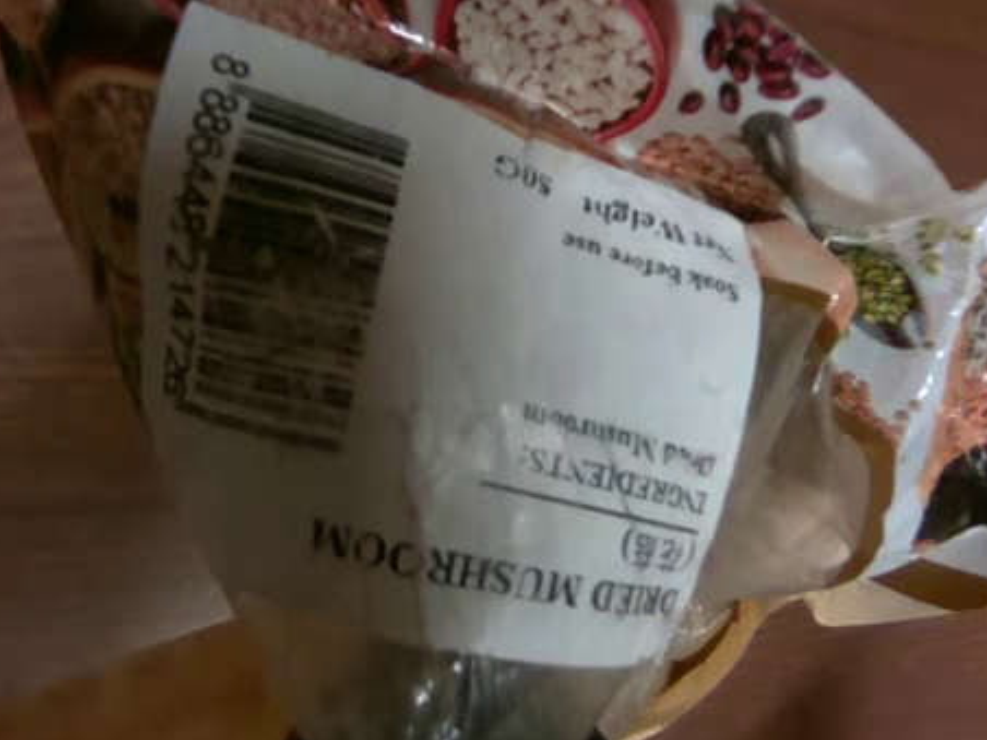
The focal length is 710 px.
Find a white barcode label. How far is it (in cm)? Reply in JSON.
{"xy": [450, 308], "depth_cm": 6.3}
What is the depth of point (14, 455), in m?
0.335
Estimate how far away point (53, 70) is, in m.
0.068
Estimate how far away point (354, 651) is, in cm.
6.5
